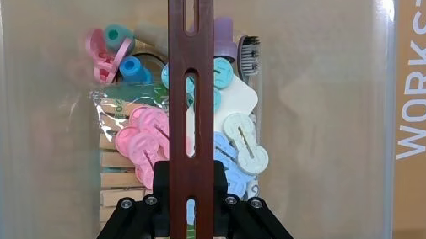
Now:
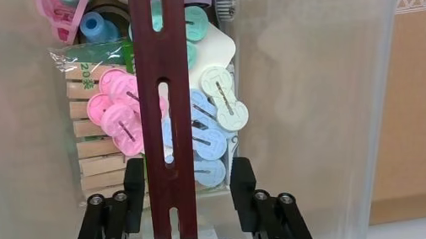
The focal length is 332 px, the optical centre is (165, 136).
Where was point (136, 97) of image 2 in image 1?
[162, 130]
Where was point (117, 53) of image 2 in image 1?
[149, 95]
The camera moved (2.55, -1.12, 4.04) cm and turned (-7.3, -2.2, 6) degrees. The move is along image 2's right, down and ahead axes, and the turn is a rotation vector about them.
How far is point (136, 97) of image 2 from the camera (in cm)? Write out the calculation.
In image 1: (162, 130)
Lens distortion: small
With the camera's turn undone = (162, 130) rotated by (7.3, 2.2, -6) degrees = (172, 87)
Disparity in x = 172 - 136 = 36 px
Pixels from centre = 172 - 165 = 7 px
Depth = (focal length · move right - pixels from centre · move ahead) / disparity = (332 · 2.55 - 7 · 4.04) / 36 = (846.6 - 28.28) / 36 = 818.32 / 36 = 22.7 cm
